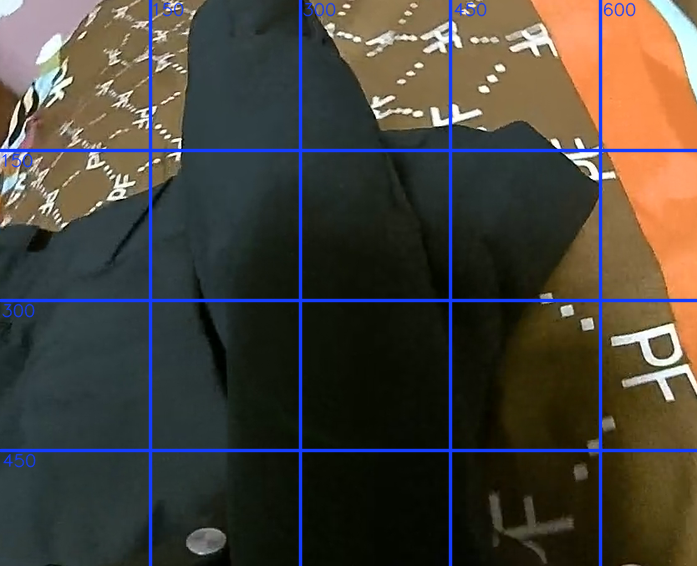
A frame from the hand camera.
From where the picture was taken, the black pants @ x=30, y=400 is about 19 cm away.
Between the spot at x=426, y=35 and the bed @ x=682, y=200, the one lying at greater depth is the spot at x=426, y=35.
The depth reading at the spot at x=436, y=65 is 30 cm.
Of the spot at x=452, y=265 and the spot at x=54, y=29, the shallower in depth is the spot at x=452, y=265.
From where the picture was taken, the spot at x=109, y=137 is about 49 cm away.
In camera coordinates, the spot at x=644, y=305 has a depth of 16 cm.
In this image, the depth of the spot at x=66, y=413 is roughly 19 cm.
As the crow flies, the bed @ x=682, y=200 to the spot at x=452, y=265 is 11 cm.
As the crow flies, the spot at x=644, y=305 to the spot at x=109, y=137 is 51 cm.
